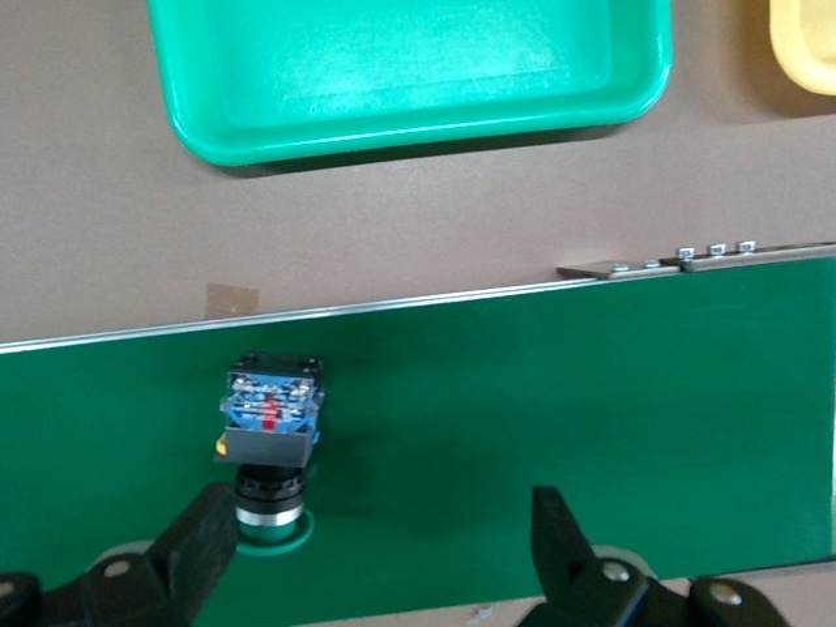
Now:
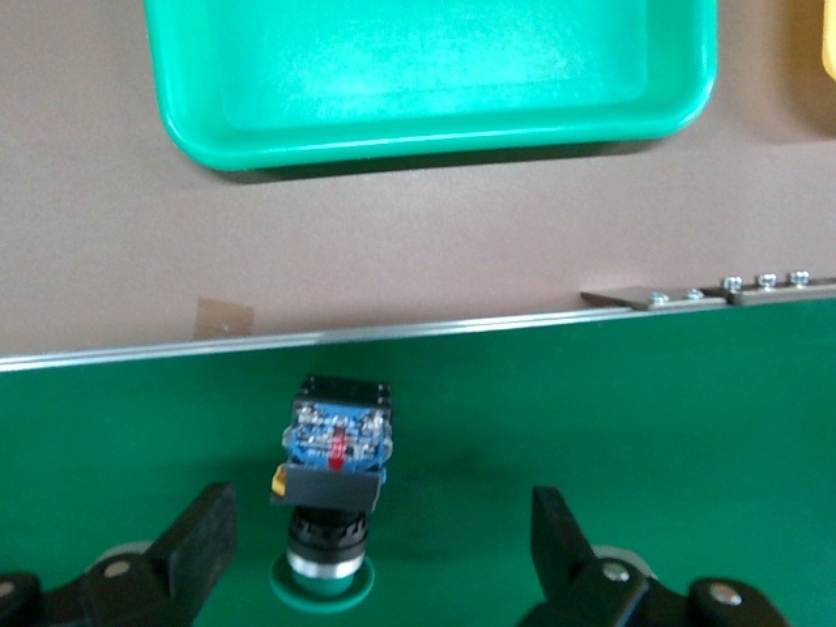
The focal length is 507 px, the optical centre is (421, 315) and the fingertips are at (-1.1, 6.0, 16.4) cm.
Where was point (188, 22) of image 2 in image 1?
[189, 32]
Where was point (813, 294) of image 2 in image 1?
[757, 260]
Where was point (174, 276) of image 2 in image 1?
[184, 264]
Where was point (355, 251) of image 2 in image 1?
[349, 236]
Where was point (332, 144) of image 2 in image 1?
[323, 139]
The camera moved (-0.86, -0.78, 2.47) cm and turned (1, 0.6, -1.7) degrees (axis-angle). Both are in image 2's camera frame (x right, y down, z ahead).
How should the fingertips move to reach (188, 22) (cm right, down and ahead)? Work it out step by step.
Match in image 1: (189, 32)
Lens distortion: small
With the camera's turn undone = (189, 32) rotated by (-1, -0.6, 1.7) degrees = (193, 35)
Shift in y = 35 - 22 = 13 px
Pixels from centre = 35 - 315 = -280 px
Depth = (focal length × move down - pixels from centre × move ahead) / shift = (507 × (-0.78) - (-280) × 2.47) / 13 = (-395.46 - (-691.6)) / 13 = 296.14 / 13 = 22.8 cm
Right of the camera ≈ -10.6 cm
Down from the camera ≈ -13.3 cm
From the fingertips = (right, down, depth) - fingertips = (-10.6, -13.3, 22.8) - (-1.1, 6.0, 16.4) = (-9.5, -19.3, 6.4) cm
Between the fingers? no
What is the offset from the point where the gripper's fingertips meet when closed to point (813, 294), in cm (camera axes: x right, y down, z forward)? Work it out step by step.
Match in image 1: (757, 260)
Lens distortion: small
With the camera's turn undone = (757, 260) rotated by (-1, -0.6, 1.7) degrees = (750, 279)
Shift in x = 750 - 813 = -63 px
Pixels from centre = 750 - 421 = 329 px
Depth = (focal length × move right - pixels from centre × move ahead) / shift = (507 × (-0.86) - 329 × 2.47) / (-63) = (-436.02 - 812.63) / (-63) = -1248.65 / (-63) = 19.8 cm
Right of the camera ≈ 15.5 cm
Down from the camera ≈ -0.8 cm
From the fingertips = (right, down, depth) - fingertips = (15.5, -0.8, 19.8) - (-1.1, 6.0, 16.4) = (16.6, -6.8, 3.4) cm
Between the fingers? no
